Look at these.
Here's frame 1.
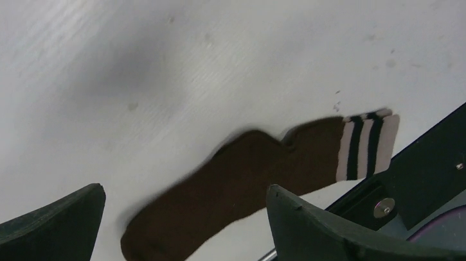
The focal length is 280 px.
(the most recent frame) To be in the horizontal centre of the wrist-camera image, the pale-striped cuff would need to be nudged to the left.
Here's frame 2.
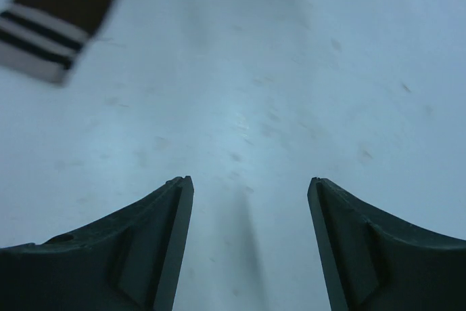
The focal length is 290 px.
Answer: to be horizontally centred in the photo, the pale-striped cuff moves right.
